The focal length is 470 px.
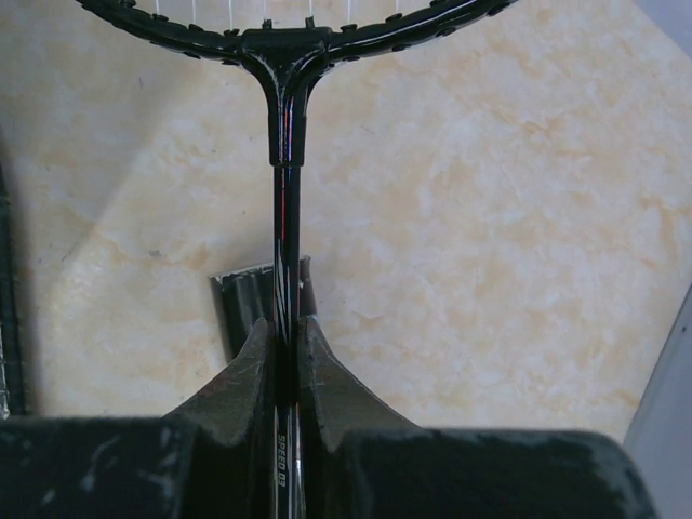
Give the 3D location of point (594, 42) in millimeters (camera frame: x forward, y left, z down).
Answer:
(458, -231, -203)

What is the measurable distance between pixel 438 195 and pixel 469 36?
0.141 meters

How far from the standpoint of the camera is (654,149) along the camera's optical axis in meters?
0.484

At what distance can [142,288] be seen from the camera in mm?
308

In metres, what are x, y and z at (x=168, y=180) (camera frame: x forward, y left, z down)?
(0.315, 0.124, -0.055)

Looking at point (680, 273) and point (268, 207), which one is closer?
point (268, 207)

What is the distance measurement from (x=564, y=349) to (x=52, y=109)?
455mm

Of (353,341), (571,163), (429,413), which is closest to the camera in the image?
(353,341)

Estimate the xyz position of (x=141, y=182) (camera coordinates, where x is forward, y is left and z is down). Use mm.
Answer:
(309, 141, -53)

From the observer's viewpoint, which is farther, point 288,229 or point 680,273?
point 680,273

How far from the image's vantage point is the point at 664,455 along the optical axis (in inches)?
19.36

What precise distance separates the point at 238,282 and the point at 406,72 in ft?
0.750

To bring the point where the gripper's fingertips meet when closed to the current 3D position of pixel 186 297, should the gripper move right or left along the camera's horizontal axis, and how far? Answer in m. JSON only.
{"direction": "left", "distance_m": 0.094}

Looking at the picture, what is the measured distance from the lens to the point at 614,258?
46.3cm

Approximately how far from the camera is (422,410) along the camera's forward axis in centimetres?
38.6

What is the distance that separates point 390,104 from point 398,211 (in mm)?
86

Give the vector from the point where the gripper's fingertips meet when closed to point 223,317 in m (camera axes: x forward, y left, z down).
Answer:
(0.139, 0.059, 0.015)

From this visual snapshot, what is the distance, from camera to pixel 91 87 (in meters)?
0.298

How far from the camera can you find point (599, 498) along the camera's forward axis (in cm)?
3.2

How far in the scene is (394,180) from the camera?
0.379 meters

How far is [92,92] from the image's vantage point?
0.977 ft

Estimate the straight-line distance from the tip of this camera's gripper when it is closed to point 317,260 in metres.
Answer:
0.208

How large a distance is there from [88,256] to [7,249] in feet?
0.156

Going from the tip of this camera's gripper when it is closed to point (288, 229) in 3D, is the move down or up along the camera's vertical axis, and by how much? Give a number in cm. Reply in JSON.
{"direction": "up", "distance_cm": 2.9}

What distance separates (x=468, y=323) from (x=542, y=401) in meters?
0.105

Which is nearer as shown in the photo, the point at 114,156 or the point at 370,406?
the point at 370,406

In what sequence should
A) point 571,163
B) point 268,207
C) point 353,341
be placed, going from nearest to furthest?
1. point 268,207
2. point 353,341
3. point 571,163
